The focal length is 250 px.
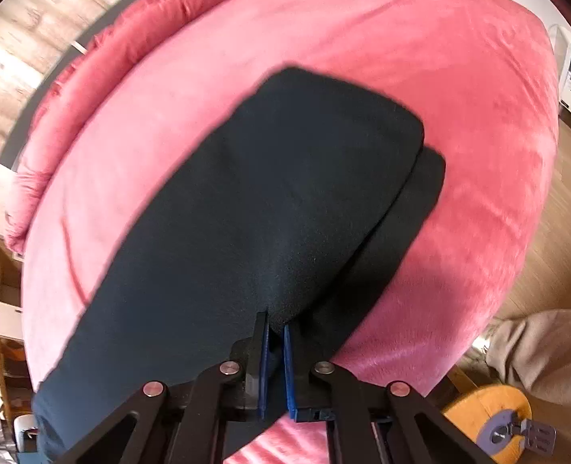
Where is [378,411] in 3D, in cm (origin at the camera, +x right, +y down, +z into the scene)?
(2.9, 5.4, 5.7)

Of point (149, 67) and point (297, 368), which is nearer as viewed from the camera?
point (297, 368)

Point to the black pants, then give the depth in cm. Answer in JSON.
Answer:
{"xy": [261, 197], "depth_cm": 15.9}

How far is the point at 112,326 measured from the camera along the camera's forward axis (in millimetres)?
167

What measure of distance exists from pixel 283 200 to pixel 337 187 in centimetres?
3.4

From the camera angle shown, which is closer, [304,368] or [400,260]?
[304,368]

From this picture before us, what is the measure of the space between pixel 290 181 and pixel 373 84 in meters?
0.126

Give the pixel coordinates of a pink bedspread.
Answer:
[461, 73]

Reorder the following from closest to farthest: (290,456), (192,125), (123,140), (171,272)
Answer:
(290,456), (171,272), (192,125), (123,140)

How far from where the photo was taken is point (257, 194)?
6.31 inches

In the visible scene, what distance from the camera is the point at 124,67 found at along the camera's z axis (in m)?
0.498

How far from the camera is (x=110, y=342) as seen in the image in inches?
6.36

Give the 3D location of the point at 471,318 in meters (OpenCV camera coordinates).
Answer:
(0.101, 0.043, 0.099)

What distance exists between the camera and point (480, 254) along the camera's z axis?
0.351ft

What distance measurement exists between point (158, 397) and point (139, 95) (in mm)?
537

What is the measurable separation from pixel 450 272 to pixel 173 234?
18.6 centimetres

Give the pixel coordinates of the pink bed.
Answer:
(482, 73)

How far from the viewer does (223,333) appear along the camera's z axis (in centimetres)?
13.9

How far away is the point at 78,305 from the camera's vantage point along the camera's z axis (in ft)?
0.723

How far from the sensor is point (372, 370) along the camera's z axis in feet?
0.359
